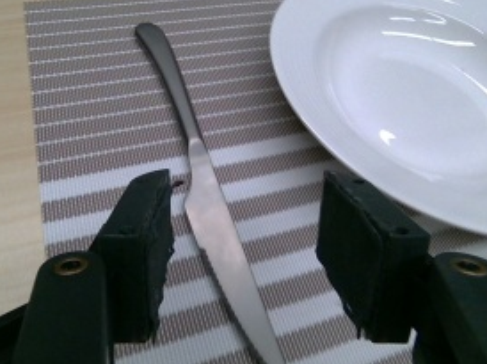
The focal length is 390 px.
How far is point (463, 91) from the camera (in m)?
0.259
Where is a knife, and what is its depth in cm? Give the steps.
Pixel: (212, 203)
Endpoints: (189, 219), (226, 206)
Size in pixels = sqrt((226 - 189)^2 + (219 - 206)^2) = 39 px
Actual size ≈ 2.0 cm
Distance from the camera = focal length * actual size / size in pixels = 390 * 2.0 / 39 = 20.0 cm
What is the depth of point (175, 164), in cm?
20.9
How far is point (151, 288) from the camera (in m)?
0.081
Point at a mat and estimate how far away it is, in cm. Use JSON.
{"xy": [79, 103], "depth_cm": 22.2}
